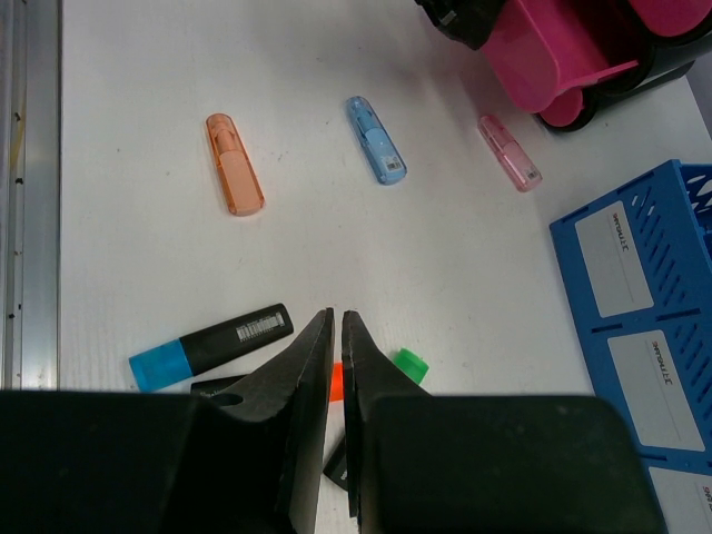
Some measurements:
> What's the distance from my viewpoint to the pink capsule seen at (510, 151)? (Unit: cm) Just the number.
41.8
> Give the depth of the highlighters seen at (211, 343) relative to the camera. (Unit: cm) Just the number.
28.5
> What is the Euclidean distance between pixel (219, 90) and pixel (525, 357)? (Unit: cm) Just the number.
34.0
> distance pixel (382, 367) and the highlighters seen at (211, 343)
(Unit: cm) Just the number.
21.6
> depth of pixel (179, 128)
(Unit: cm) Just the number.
33.7
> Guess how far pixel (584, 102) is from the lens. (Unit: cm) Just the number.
40.9
